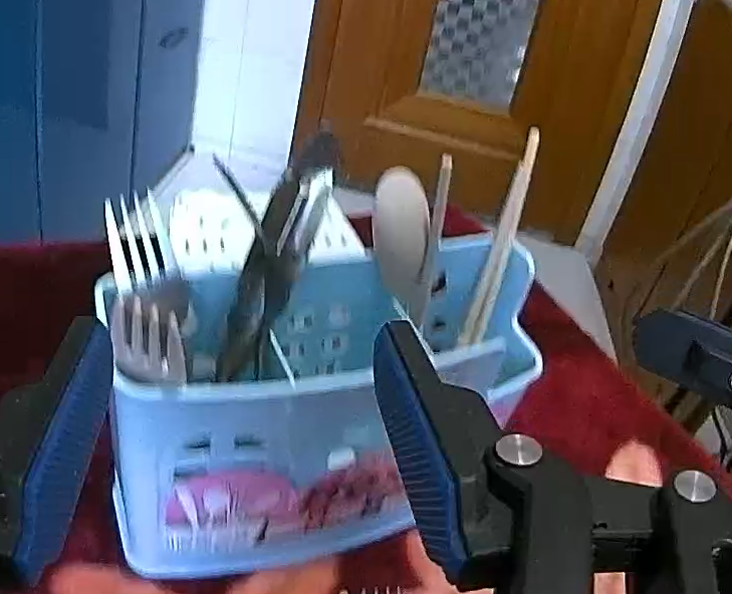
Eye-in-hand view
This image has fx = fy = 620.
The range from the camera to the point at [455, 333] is 328 mm.
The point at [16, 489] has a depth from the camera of 71 mm.
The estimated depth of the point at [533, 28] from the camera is 1433 mm.
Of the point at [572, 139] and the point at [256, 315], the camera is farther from the point at [572, 139].
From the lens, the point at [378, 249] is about 265 mm away.
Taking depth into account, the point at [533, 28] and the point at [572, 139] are 323 mm apart.
